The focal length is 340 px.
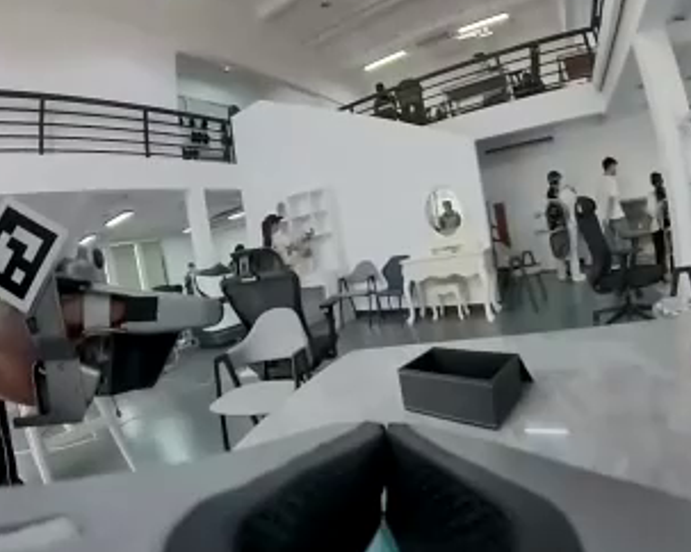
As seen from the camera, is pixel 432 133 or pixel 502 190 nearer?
pixel 432 133

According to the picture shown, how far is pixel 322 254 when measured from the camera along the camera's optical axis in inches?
195.57

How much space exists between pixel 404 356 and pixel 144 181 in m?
4.986

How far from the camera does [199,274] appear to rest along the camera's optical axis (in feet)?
15.575

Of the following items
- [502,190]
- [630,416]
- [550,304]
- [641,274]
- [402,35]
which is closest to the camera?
[630,416]

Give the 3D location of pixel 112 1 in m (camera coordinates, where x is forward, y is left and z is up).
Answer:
(4.085, 3.893, 4.312)

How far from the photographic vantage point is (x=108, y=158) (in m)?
4.149

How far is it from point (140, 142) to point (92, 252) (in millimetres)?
5614

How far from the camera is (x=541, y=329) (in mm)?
2950

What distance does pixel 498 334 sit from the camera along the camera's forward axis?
3144 millimetres

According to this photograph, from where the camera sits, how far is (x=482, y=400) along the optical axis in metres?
0.556

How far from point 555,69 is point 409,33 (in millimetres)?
4252

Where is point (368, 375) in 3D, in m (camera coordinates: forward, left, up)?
(0.946, -0.061, -0.278)

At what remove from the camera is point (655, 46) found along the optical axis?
5.697 ft

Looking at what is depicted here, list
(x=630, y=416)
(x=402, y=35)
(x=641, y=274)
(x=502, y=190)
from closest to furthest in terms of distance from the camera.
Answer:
(x=630, y=416)
(x=641, y=274)
(x=502, y=190)
(x=402, y=35)

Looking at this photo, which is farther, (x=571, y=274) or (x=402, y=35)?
(x=402, y=35)

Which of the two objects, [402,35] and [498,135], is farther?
[402,35]

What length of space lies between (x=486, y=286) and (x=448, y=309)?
0.766 metres

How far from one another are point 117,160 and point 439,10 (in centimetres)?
736.6

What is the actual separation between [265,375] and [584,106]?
5.357 meters

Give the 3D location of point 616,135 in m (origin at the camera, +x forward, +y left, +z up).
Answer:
(4.360, -4.421, 2.281)

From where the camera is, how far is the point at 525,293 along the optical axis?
170.57 inches

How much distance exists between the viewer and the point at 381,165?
436.3cm
